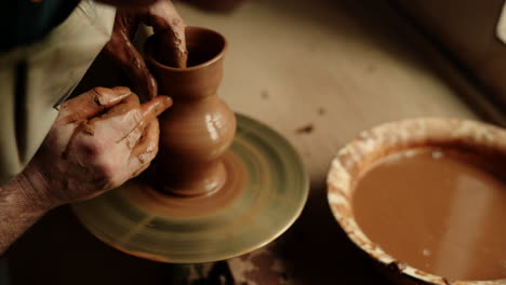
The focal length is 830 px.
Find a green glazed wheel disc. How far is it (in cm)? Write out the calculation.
Location: (213, 214)
Edge pixels: (98, 238), (306, 175)
Size in pixels = √((306 - 98)² + (238 - 175)²) = 217 px
Actual size ≈ 21.2 cm
Distance = focal length · actual size / size in pixels = 830 · 21.2 / 217 = 81.1 cm
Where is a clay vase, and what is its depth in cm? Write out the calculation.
Location: (192, 116)
Edge pixels: (192, 27), (192, 193)
Size in pixels = 193 - 27 = 166 px
Actual size ≈ 16.0 cm
Distance = focal length · actual size / size in pixels = 830 · 16.0 / 166 = 80.0 cm
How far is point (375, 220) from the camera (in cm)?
85.8
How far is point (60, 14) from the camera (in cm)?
66.3
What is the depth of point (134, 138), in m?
0.74
